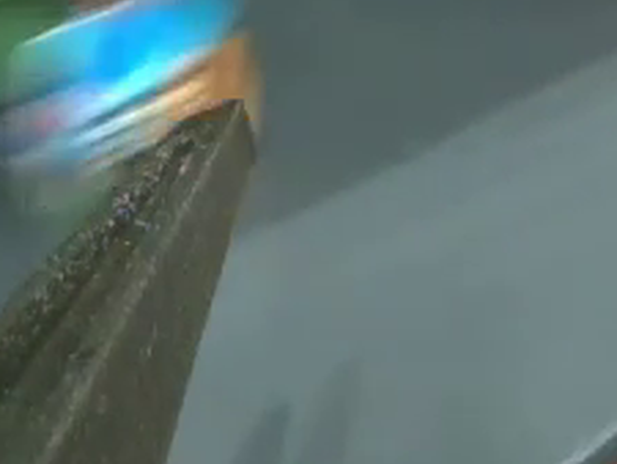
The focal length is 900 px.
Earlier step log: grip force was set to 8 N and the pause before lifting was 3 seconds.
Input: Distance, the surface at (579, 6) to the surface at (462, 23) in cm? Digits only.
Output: 4.7
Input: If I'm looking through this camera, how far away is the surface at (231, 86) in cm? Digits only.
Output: 28.4
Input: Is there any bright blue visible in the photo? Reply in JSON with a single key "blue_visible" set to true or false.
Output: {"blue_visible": true}
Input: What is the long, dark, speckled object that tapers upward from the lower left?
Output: A gripper finger or jaw
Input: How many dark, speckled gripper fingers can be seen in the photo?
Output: There is one gripper finger in view.
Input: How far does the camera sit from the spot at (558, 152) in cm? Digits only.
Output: 26.6
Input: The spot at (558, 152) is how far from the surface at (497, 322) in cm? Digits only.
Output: 7.1
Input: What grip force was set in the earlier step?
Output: 8 N
